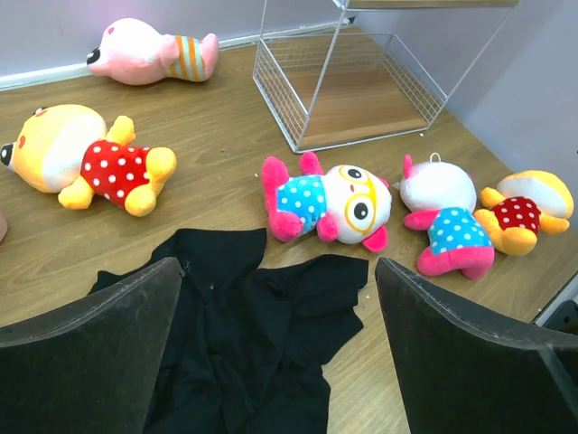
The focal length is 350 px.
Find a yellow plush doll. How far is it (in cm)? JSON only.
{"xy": [530, 201], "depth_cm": 57.0}
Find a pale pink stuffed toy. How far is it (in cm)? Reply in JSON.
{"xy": [133, 54], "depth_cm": 52.7}
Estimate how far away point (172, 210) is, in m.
0.483
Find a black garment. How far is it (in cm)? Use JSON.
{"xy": [254, 334], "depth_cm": 38.7}
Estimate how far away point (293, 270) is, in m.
0.468
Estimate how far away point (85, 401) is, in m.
0.083
